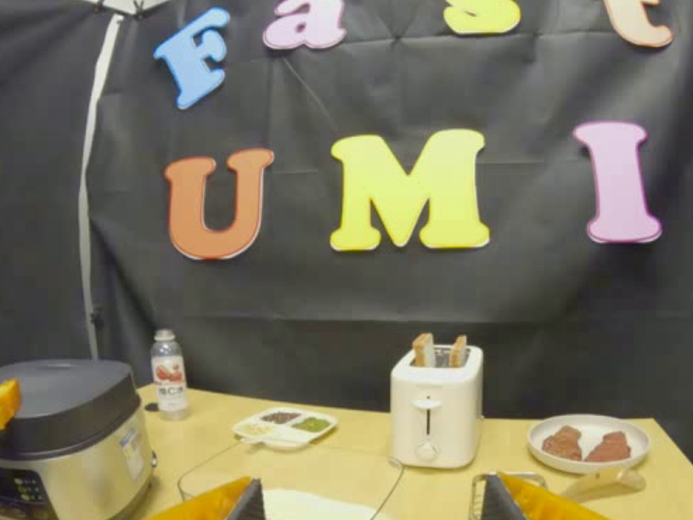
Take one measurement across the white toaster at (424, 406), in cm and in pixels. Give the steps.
Real size ≈ 13.3 cm
Edges: (390, 406), (481, 406)
Size in pixels = 481 - 390 = 91 px
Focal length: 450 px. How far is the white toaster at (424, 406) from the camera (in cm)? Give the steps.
Depth = focal length * real size / size in pixels = 450 * 13.3 / 91 = 65.8 cm
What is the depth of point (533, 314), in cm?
90.9
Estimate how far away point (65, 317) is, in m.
1.076
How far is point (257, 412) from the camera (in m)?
0.912
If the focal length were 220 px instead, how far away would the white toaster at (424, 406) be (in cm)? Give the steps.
Depth = focal length * real size / size in pixels = 220 * 13.3 / 91 = 32.2 cm
